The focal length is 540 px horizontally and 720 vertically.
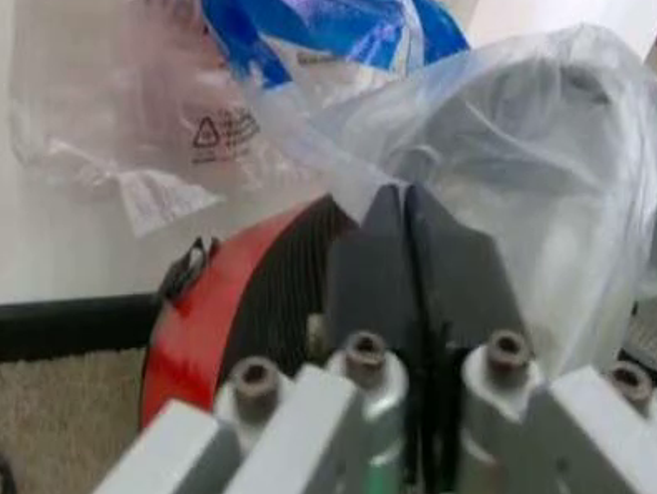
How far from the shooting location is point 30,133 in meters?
0.33

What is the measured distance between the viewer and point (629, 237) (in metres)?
0.18

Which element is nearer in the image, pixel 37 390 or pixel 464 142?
pixel 464 142

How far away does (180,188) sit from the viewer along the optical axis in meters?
0.38

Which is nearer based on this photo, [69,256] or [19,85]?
[19,85]

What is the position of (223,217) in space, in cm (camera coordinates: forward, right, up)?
(49.1, -9.3, 2.0)

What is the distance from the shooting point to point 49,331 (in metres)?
0.48

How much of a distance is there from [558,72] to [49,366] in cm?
47.1

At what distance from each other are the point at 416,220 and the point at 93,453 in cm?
43.0

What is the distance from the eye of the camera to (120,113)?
33.9 cm

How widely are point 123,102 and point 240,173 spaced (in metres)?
0.10

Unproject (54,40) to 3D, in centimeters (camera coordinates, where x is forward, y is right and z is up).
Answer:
(30.5, -15.3, 8.7)

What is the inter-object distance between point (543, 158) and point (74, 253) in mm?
406

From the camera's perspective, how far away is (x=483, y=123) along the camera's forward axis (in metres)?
0.16

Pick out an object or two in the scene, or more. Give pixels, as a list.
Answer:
- trash bin (265,298)

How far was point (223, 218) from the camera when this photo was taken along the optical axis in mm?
491

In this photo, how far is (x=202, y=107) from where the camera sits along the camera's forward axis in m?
0.36

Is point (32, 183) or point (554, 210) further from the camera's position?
point (32, 183)
